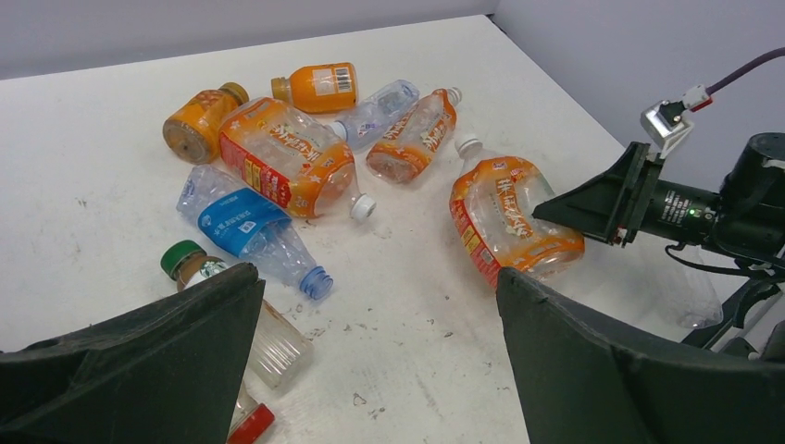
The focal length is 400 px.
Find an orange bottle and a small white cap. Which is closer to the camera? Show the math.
Orange bottle: at (319, 88), depth: about 54.6 cm
Small white cap: at (364, 207), depth: about 45.7 cm
Comparison: 45.7 < 54.6
Closer: small white cap
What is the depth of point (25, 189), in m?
0.43
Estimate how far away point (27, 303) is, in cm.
37.1
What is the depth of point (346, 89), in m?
0.56
